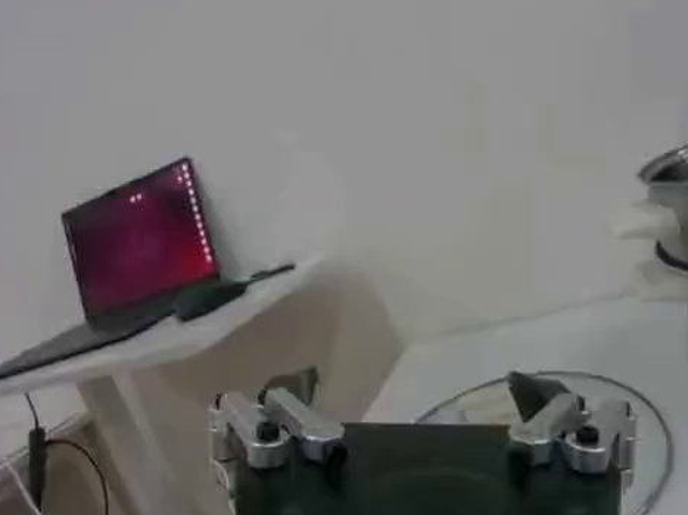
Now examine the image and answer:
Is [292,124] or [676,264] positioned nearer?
[676,264]

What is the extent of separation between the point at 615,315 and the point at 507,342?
15.6 cm

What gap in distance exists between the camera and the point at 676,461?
1.235 ft

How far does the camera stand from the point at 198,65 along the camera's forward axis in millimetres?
891

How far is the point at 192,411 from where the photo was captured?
1148 millimetres

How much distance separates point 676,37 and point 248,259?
77.4 centimetres

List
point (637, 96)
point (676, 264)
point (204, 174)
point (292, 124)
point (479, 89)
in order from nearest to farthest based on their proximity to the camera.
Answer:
point (676, 264) < point (637, 96) < point (479, 89) < point (292, 124) < point (204, 174)

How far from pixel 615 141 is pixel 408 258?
36.3cm

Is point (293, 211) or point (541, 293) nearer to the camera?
point (541, 293)

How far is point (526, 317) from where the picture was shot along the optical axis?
77.0 cm

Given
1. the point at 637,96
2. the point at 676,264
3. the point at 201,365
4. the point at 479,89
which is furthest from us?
the point at 201,365

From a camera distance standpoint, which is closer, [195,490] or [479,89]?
[479,89]

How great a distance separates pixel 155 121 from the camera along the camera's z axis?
0.962 m

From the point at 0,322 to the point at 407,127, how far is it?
1.199 metres

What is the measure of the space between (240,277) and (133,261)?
8.98 inches

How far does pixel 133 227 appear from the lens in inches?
39.83

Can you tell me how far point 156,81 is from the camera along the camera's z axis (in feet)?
3.068

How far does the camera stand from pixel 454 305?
0.819 meters

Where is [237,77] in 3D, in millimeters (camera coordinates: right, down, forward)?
(-182, -314, 865)

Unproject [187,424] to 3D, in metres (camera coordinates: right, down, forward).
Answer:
(-0.360, 0.390, 1.168)

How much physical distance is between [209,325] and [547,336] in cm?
46.2

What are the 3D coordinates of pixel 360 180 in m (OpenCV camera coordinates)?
(0.029, -0.131, 0.825)

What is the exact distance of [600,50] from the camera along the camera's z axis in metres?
0.625
